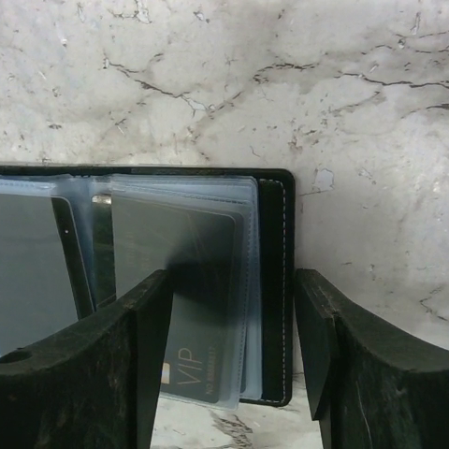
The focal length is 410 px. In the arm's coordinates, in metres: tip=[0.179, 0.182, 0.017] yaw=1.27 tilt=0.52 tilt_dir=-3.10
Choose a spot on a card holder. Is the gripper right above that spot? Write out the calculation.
Card holder: at (275, 180)
Where the gripper would land: (234, 277)
Offset right in the picture ≈ 0.015 m
Offset up in the picture ≈ 0.036 m
Picture right, in the arm's axes = (cos(yaw), sin(yaw)) = (cos(1.27), sin(1.27)) = (0.296, 0.955)
Picture up, in the arm's axes = (-sin(yaw), cos(yaw)) = (-0.955, 0.296)
Move = offset right × picture right + offset up × picture up = 0.015 × (0.296, 0.955) + 0.036 × (-0.955, 0.296) = (-0.030, 0.025) m
New position = tip + move = (0.179, 0.182) + (-0.030, 0.025) = (0.149, 0.207) m
Length of the move = √((-0.030)² + 0.025²) = 0.039 m
Lined up (within 0.02 m)? 0.039 ≥ 0.02, so no
